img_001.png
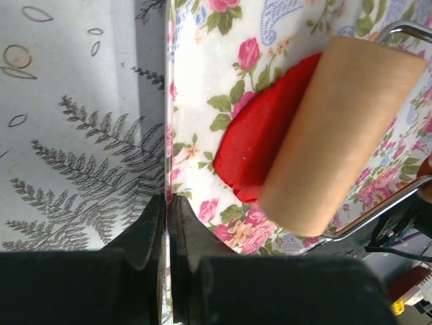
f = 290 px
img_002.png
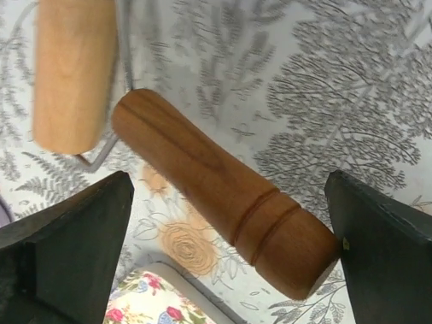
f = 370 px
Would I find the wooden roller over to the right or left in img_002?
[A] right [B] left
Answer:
A
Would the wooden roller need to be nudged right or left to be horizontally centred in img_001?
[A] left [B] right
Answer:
A
